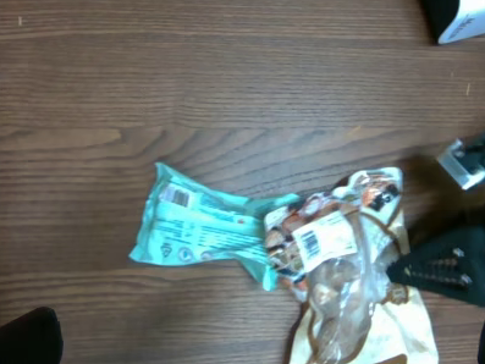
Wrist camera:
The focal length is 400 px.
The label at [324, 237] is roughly 3.5 cm across.
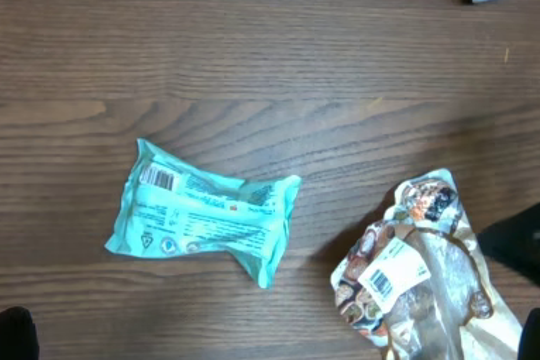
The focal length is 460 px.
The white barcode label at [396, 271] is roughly 4.8 cm across.
